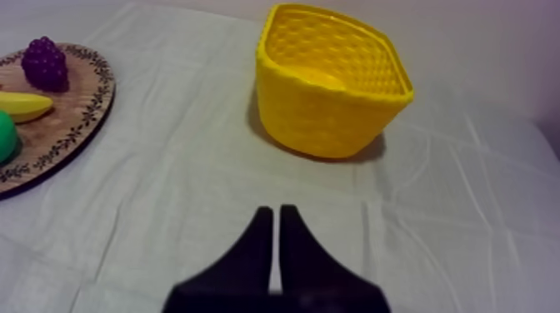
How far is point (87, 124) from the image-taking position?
31.6 centimetres

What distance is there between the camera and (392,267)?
30.2 cm

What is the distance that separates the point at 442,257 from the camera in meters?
0.324

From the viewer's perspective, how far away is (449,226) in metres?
0.357

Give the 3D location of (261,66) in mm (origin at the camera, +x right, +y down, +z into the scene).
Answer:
(-27, -89, 306)

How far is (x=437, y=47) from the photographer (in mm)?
591

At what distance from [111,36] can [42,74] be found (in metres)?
0.170

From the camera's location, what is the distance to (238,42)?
521mm

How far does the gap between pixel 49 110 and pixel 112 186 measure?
0.530 ft

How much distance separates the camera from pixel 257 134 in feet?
1.257

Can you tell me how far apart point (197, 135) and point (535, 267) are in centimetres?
48.8

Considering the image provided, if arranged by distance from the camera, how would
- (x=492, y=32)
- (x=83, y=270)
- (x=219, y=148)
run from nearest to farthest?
(x=83, y=270) < (x=219, y=148) < (x=492, y=32)

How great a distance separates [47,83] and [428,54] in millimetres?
678

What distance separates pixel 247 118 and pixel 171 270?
0.213 metres

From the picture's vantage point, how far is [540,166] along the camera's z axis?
0.527 m

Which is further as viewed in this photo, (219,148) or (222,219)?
(219,148)

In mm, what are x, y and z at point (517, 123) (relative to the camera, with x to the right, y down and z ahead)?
(542, -81, 625)

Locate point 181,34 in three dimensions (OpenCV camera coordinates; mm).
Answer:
(-185, -211, 504)

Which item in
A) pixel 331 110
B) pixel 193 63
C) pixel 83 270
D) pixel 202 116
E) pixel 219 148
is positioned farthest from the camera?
pixel 193 63

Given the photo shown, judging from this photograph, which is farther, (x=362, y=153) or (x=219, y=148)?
(x=362, y=153)

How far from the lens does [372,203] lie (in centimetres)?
35.4

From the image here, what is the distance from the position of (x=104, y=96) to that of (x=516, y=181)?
0.647 metres

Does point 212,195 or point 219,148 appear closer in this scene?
point 212,195
